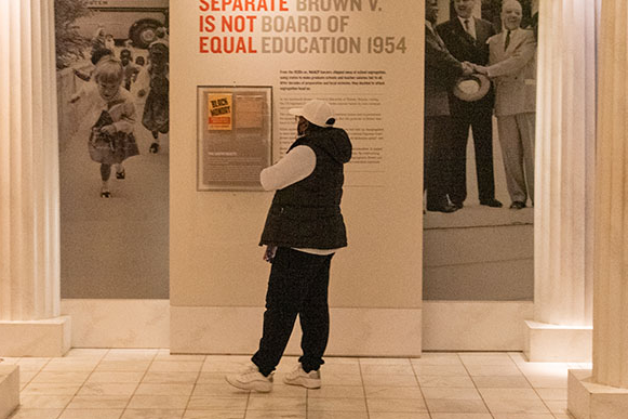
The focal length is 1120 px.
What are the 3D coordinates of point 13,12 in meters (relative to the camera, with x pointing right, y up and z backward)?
(-2.25, 1.47, -8.33)

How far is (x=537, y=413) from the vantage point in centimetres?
708

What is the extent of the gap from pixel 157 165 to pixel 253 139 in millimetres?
855

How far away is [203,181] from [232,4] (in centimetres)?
136

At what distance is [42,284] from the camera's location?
8.52m

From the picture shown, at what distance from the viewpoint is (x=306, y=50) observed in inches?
334

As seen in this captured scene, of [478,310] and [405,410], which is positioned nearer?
[405,410]

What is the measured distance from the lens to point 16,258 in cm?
840

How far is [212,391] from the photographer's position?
24.8 feet

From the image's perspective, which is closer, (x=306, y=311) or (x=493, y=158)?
(x=306, y=311)

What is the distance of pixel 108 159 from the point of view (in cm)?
878

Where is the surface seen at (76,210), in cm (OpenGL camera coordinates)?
(-188, -1, -885)

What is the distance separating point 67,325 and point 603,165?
4342 millimetres

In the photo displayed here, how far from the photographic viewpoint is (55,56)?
28.4 ft

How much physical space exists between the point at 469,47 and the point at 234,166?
2042 millimetres

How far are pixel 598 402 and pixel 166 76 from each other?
4161 mm

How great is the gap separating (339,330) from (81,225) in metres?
2.20

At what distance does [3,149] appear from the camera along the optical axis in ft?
27.5

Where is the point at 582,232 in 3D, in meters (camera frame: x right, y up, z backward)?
(2.03, -0.17, -8.53)

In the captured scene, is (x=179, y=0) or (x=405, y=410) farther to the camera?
(x=179, y=0)

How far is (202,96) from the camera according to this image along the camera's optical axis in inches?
334
